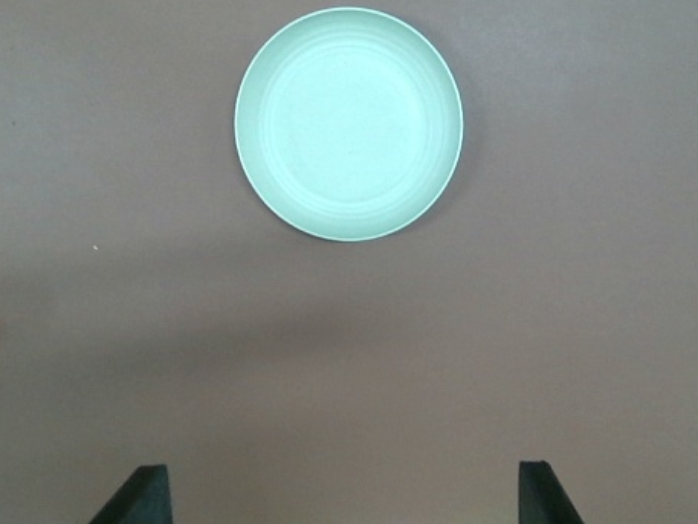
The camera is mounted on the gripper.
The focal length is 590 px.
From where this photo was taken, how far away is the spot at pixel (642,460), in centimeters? 65.5
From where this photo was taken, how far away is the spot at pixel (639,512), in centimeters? 66.8
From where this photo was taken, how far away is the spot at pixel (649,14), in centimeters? 55.7
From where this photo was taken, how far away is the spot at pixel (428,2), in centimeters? 57.3
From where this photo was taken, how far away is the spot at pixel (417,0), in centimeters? 57.4
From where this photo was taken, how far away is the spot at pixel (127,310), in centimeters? 66.8
